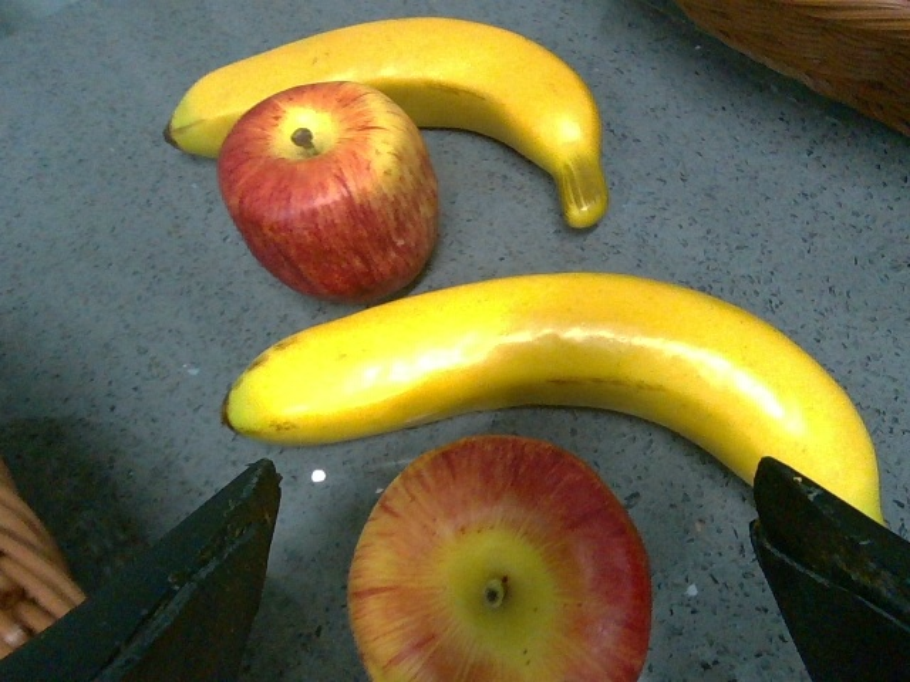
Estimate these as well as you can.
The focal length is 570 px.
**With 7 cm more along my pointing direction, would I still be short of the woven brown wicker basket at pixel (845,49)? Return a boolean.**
True

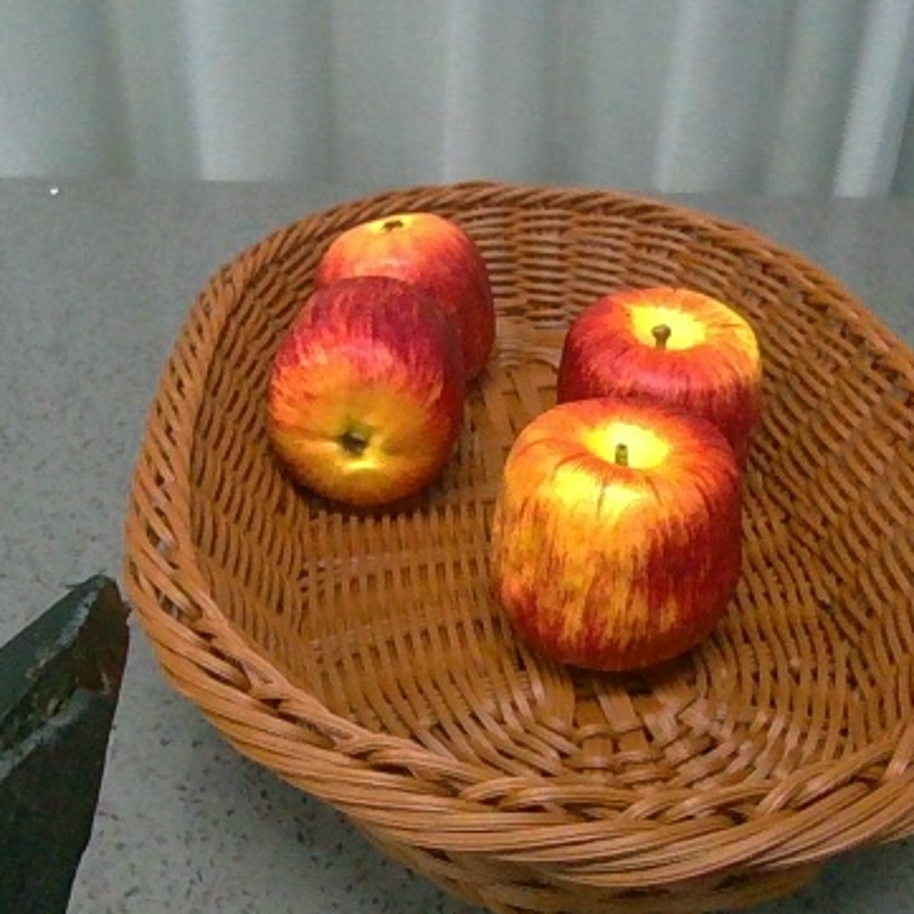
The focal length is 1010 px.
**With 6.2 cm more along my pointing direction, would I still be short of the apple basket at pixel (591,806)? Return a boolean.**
False

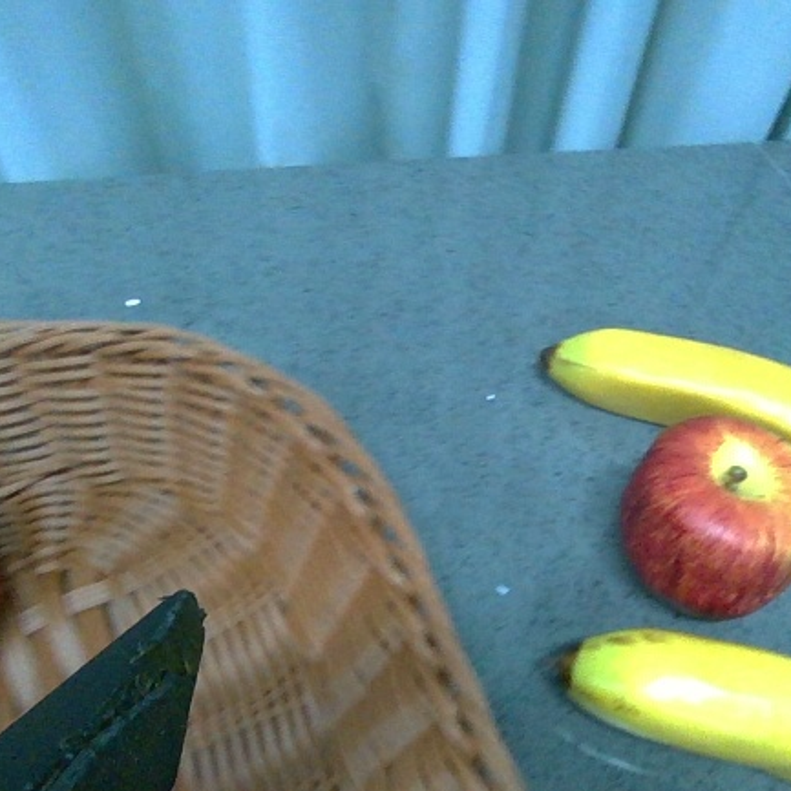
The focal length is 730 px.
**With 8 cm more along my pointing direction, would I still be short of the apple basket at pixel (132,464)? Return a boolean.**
True

